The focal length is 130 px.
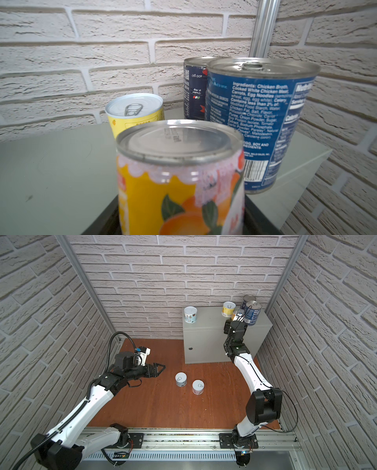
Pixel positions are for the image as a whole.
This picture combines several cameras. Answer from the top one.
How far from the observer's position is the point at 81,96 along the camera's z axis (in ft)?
0.956

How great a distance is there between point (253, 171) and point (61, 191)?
19.4 cm

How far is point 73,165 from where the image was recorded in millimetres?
169

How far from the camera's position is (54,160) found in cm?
17.6

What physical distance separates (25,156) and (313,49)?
51.4cm

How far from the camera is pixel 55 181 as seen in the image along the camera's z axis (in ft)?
0.493

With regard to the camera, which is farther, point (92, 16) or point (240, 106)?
point (92, 16)

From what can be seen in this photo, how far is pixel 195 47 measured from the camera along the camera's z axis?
32.2 centimetres

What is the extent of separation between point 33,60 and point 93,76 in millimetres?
95

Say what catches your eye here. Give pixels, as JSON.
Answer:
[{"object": "orange-labelled can", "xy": [179, 183]}]

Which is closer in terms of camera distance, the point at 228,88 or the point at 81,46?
the point at 228,88

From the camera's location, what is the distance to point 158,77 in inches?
12.84

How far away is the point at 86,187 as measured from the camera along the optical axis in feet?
0.471

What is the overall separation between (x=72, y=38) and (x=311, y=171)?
444 millimetres

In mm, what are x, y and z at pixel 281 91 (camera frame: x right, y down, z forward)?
(65, -14, 86)

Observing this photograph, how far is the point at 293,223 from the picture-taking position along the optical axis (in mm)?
345

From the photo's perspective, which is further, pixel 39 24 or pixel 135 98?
pixel 39 24

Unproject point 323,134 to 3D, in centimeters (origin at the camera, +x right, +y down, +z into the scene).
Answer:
(28.5, 3.6, 26.2)
